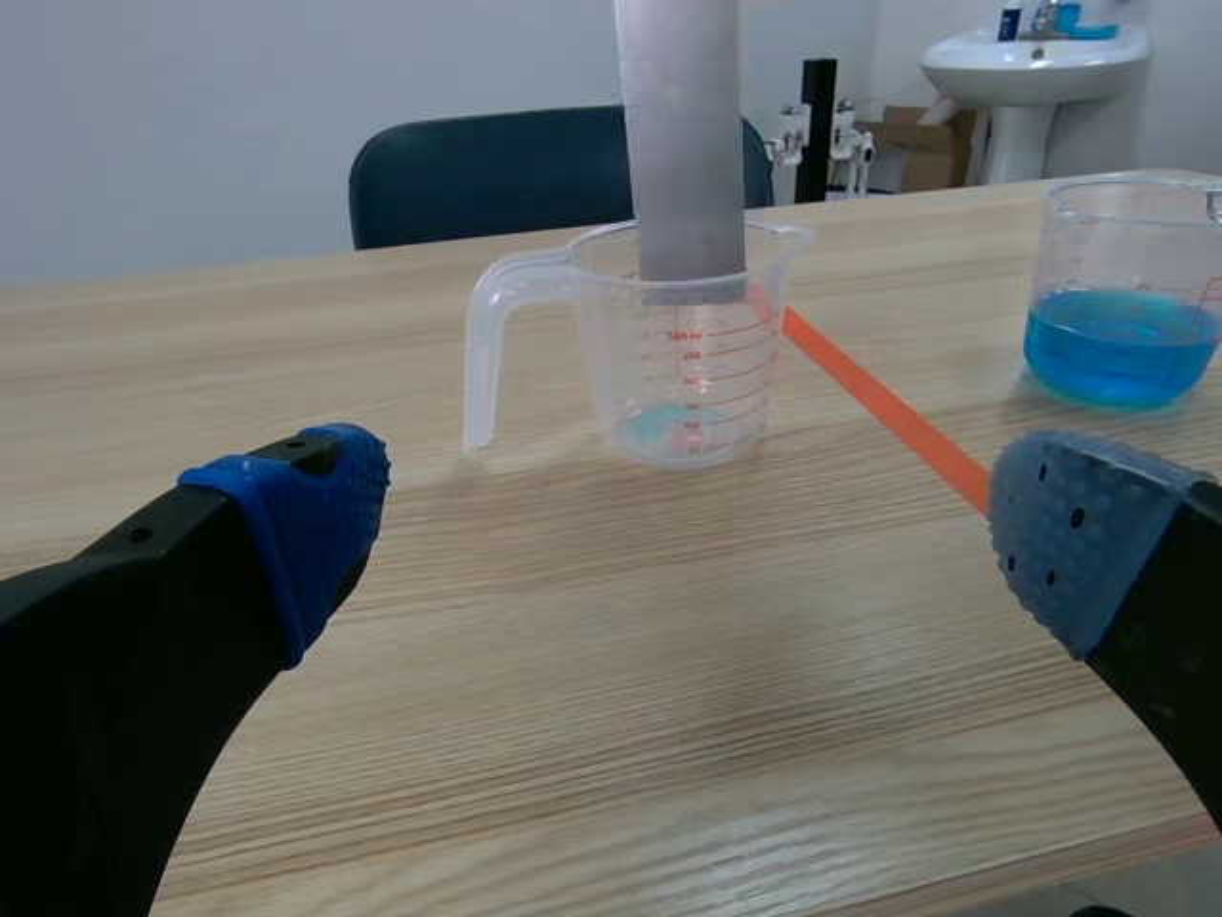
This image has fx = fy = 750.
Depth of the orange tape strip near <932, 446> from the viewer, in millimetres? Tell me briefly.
334 mm.
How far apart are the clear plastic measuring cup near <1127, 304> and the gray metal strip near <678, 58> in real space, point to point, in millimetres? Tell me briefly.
roughly 229 mm
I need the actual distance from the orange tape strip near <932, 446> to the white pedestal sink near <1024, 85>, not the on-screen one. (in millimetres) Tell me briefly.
Just about 1648 mm.
